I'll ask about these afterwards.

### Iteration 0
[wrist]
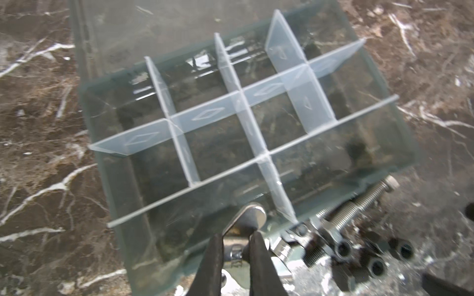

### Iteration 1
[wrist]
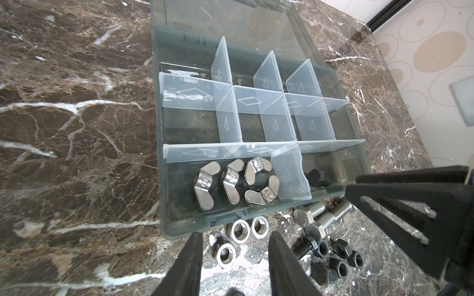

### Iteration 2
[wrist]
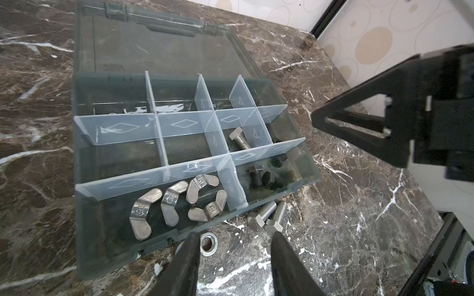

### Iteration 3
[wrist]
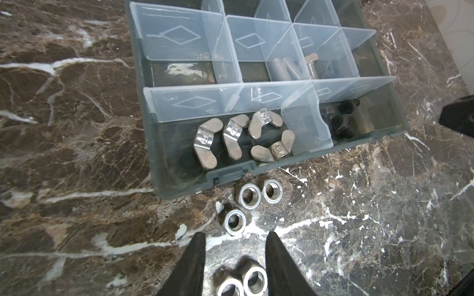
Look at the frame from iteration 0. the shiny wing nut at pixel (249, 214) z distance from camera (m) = 0.095
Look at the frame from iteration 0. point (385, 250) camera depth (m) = 0.179
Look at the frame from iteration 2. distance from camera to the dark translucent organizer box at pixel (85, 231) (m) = 0.140
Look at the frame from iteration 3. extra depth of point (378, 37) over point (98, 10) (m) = 0.165
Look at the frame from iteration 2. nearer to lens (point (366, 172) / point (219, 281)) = point (219, 281)
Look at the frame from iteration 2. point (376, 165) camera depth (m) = 0.429
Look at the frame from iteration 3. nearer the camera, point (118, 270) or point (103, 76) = point (118, 270)
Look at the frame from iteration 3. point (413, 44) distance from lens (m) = 0.375
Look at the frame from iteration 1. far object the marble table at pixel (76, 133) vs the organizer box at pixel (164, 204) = marble table
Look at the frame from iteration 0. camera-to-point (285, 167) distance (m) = 0.207
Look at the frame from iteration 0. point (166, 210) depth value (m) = 0.193
